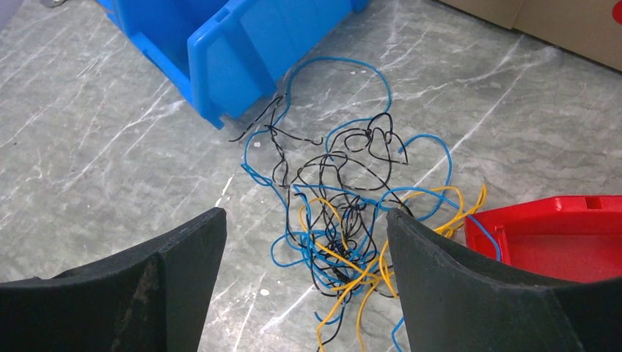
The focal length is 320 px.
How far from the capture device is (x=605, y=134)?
25.2cm

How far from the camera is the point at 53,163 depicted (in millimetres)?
387

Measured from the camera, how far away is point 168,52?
369 mm

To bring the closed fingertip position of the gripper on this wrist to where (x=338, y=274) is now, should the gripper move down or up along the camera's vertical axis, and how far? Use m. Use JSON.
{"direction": "down", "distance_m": 0.065}

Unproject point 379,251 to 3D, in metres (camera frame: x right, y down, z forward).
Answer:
(0.053, 0.065, 0.266)

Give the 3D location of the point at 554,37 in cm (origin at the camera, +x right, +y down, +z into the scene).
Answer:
(20.1, -11.6, 26.6)

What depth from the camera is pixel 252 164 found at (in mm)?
320

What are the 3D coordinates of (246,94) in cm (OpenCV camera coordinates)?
(-7.0, -7.9, 31.7)

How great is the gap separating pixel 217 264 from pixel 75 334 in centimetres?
7.8

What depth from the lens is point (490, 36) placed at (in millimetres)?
301

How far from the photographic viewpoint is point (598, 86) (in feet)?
0.87

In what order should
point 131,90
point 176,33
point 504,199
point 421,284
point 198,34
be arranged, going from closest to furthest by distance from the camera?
point 421,284 → point 198,34 → point 504,199 → point 176,33 → point 131,90

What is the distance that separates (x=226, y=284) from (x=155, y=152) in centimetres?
17.1

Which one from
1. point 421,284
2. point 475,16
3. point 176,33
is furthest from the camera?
point 176,33

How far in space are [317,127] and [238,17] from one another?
0.396 feet

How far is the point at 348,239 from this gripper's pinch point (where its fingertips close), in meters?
0.13

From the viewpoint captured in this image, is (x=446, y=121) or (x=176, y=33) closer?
(x=446, y=121)

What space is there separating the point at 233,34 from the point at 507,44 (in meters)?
0.25

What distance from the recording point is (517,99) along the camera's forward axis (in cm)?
27.7

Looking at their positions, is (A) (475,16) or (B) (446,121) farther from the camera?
(A) (475,16)

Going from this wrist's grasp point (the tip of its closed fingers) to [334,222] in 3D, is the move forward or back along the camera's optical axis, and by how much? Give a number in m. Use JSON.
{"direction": "forward", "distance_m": 0.134}

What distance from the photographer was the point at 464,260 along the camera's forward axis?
3.31 inches

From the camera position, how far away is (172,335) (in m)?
0.09

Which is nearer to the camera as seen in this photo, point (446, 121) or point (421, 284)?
point (421, 284)

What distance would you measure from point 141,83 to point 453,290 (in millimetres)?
428

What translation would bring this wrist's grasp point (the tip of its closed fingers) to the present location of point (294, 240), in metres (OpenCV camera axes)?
(-0.014, 0.040, 0.137)

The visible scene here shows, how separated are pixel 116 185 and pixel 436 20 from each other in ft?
1.27
